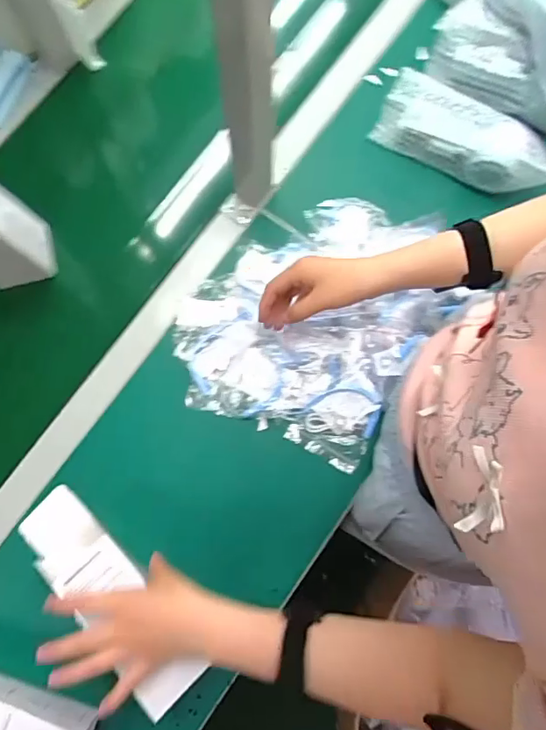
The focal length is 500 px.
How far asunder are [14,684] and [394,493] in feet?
1.462

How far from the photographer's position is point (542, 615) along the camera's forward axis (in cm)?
22.4

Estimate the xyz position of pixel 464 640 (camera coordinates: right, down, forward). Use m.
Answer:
(0.142, 0.205, 0.389)

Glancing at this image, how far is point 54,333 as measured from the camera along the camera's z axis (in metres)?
0.733

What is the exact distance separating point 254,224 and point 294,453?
28.8 centimetres

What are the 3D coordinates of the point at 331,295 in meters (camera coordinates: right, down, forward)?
(0.054, -0.067, 0.476)

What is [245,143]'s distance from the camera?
3.330 ft

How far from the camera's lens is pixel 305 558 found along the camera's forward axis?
581mm

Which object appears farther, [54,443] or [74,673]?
[54,443]

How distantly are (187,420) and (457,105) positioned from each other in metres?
0.492

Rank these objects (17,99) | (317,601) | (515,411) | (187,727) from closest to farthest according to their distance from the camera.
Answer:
(515,411) < (187,727) < (17,99) < (317,601)

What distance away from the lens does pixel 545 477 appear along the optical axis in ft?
0.762

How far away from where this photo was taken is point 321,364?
23.31 inches

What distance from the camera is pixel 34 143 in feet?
2.632

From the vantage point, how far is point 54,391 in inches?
29.78

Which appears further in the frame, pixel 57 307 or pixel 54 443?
pixel 57 307

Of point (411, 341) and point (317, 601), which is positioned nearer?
point (411, 341)

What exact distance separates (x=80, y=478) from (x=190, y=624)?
0.229 m

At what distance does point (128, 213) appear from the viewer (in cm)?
100.0

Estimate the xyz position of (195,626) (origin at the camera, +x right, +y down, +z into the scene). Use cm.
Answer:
(-6.6, 22.1, 42.9)

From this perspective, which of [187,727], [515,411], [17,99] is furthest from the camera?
[17,99]

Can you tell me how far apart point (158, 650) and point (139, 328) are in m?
0.341

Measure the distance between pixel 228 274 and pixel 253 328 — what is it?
0.073 meters
